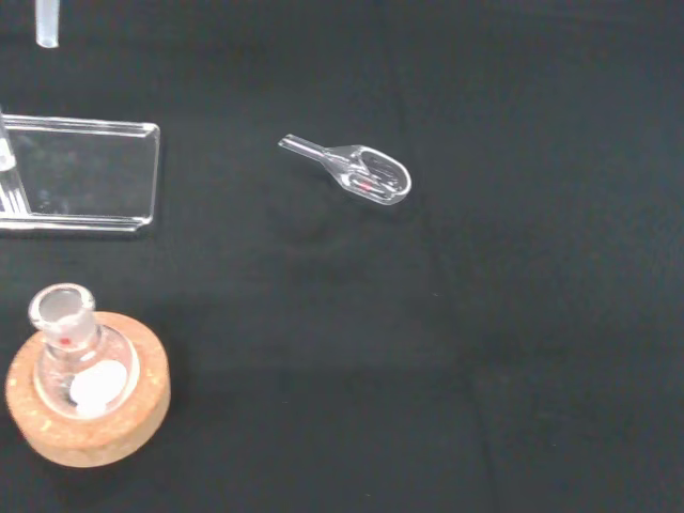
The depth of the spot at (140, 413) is 33.9 centimeters.
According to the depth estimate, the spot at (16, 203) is 43.6 centimeters from the camera.
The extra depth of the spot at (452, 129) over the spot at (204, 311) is 15.0 centimeters.
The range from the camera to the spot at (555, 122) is 59.6 centimeters.
